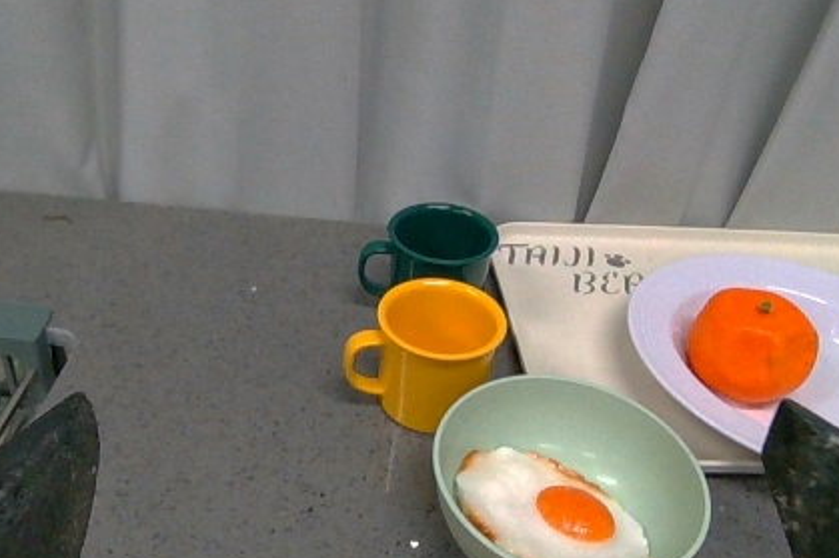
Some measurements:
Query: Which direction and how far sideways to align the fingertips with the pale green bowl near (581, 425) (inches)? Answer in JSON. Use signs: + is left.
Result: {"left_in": -4.7}
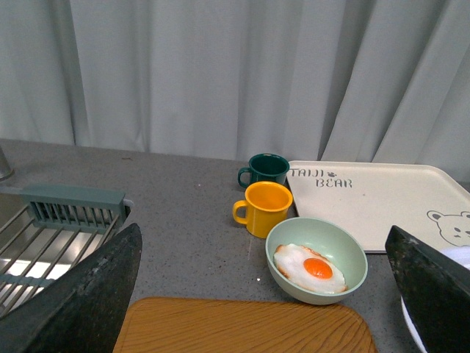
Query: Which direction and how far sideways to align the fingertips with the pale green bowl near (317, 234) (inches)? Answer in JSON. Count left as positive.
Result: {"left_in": -4.6}
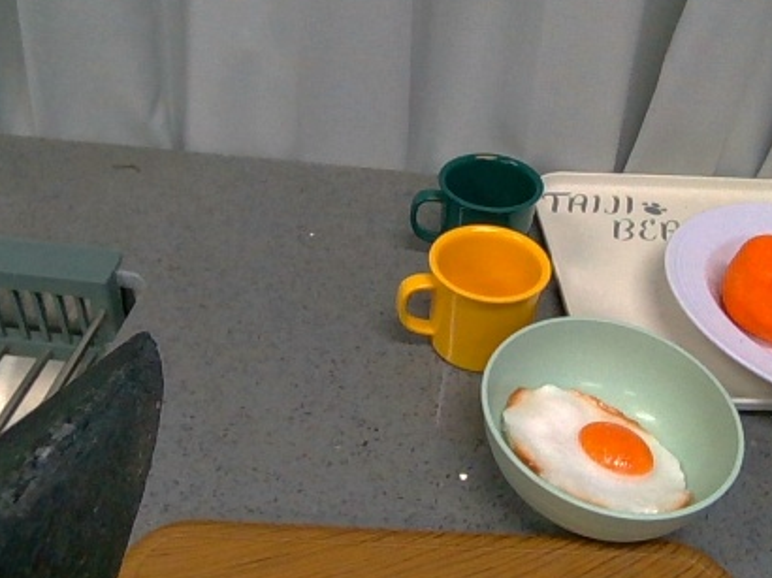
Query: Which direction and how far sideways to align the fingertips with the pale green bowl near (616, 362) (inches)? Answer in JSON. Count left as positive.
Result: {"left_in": -4.7}
